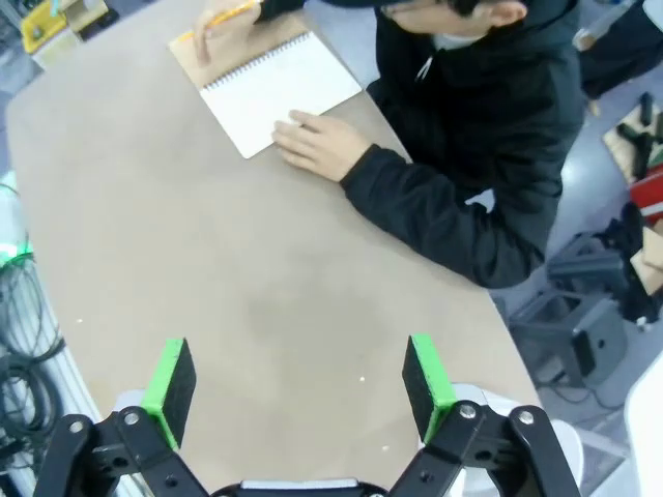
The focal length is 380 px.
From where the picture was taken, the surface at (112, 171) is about 504 mm away.
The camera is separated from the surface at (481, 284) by 494 mm.
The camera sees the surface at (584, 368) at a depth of 1010 mm.
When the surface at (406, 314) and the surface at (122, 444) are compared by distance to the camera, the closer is the surface at (122, 444).
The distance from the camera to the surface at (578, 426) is 1386 mm.
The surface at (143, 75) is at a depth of 526 mm.
